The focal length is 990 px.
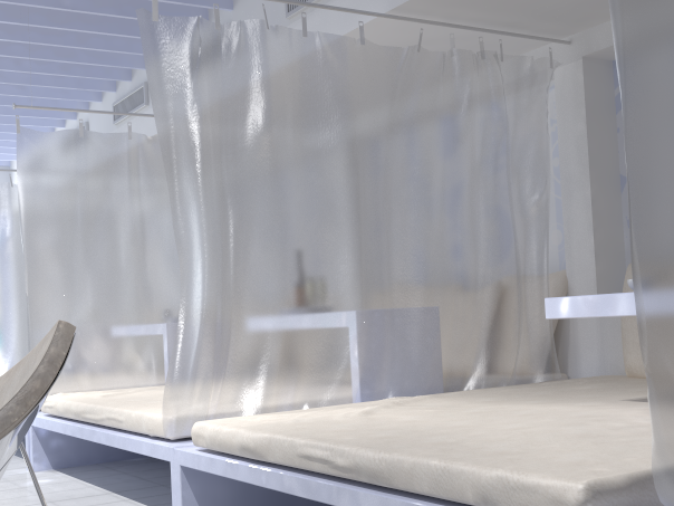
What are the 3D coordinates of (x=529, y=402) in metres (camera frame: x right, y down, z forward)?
(0.65, 0.50, 3.29)

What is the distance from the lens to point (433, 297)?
4128 mm

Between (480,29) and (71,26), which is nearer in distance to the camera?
(480,29)

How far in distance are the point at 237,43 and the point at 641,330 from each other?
2494 mm

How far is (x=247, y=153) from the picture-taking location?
3774mm

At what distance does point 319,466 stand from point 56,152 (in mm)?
3550

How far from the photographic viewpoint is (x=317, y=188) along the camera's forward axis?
12.9 ft

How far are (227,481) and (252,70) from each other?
1.52m

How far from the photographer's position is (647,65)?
1.73m

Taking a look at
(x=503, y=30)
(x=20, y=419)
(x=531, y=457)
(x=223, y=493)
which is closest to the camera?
(x=531, y=457)

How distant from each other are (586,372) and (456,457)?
8.38 feet

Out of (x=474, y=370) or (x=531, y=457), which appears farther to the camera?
(x=474, y=370)

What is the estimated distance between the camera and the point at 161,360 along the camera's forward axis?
5830 millimetres

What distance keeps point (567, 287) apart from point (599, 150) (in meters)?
0.67

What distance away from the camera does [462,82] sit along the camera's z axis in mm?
4281

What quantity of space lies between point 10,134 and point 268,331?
609cm

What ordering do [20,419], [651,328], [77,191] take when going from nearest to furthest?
[651,328] → [20,419] → [77,191]

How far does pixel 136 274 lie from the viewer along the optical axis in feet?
19.1

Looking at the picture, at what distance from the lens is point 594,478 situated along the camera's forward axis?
70.8 inches

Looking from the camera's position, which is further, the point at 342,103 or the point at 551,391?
the point at 342,103

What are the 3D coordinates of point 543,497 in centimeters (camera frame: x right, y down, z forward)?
(39, 46, 185)

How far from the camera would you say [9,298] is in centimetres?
761

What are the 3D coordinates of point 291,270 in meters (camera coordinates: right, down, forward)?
(-0.17, 0.07, 3.81)
